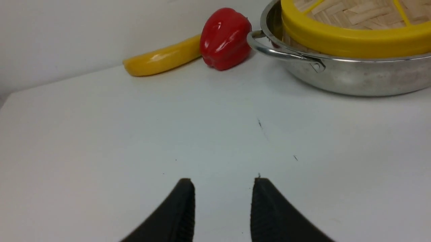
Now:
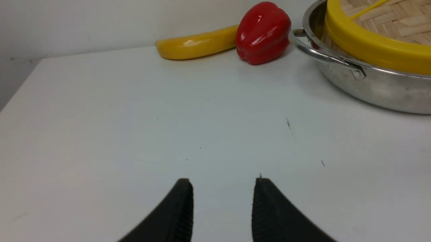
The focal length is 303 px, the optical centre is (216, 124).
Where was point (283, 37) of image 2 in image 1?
[245, 40]
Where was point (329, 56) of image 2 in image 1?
[288, 53]
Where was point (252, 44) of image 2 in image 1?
[216, 51]
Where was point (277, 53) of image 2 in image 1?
[243, 56]
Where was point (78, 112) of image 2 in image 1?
[52, 143]
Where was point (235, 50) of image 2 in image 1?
[201, 59]
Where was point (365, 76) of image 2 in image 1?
[324, 68]
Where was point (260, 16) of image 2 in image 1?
[219, 23]
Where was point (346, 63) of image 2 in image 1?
[305, 57]
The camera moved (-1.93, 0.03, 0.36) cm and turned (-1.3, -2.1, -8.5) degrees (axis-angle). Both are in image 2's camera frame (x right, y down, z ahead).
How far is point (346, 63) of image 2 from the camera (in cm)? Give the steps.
In image 1: (305, 57)
Lens distortion: small
Without the rotation = (305, 57) rotated by (1.3, 2.1, 8.5) degrees = (327, 64)
Parallax in x = 327 - 346 = -19 px
Pixels from centre = 327 - 216 = 111 px
Depth = (focal length · move right - pixels from centre · move ahead) / parallax = (303 · (-1.93) - 111 · 0.36) / (-19) = (-584.79 - 39.96) / (-19) = -624.75 / (-19) = 32.9 cm
